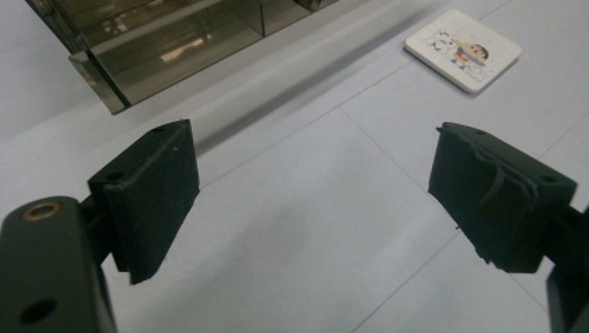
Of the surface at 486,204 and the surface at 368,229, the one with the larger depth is the surface at 368,229.
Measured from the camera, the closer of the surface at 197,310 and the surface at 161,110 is the surface at 197,310.
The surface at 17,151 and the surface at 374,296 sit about 19 cm from each other.
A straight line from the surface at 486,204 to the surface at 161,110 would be 17 cm long.
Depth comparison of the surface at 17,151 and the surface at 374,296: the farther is the surface at 17,151.
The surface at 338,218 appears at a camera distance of 14 cm.
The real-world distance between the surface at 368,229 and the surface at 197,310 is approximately 8 cm.
